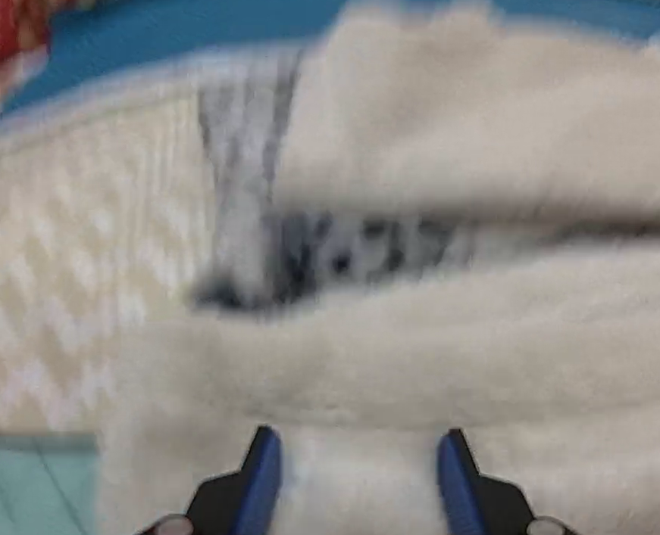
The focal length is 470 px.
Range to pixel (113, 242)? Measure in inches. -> Looks like 8.1 inches.
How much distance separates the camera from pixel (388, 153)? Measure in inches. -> Its depth is about 6.4 inches.
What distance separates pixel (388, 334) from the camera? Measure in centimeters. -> Looks like 12.6 centimeters.
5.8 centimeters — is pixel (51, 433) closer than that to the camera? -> no
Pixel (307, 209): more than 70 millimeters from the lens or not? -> yes
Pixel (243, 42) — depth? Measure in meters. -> 0.386 meters.
